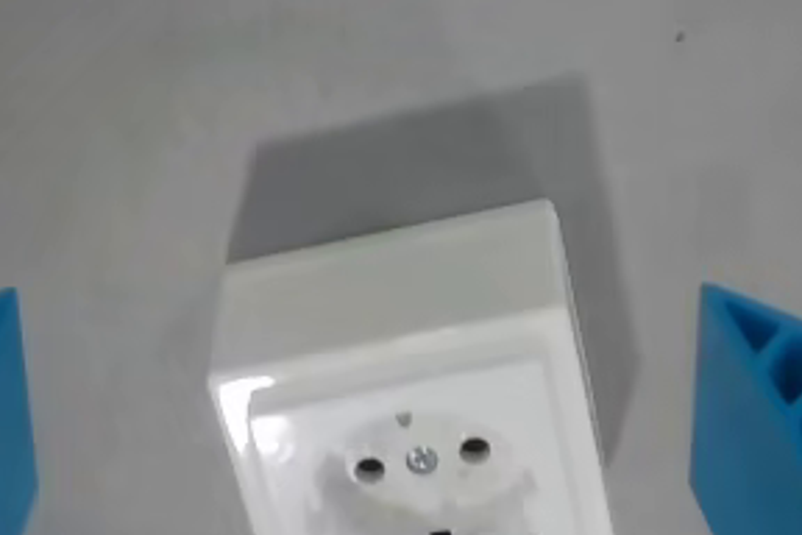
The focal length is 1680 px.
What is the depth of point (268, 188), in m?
0.31
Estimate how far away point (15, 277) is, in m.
0.32
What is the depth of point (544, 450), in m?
0.28
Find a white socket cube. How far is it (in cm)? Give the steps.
Position in the image: (396, 377)
Edges: (235, 465), (588, 402)
Span in the image = √((588 - 235)² + (465 - 402)²) = 359 px
Actual span ≈ 6.0 cm
Distance = focal length · actual span / span in the image = 1680 · 6.0 / 359 = 28.1 cm
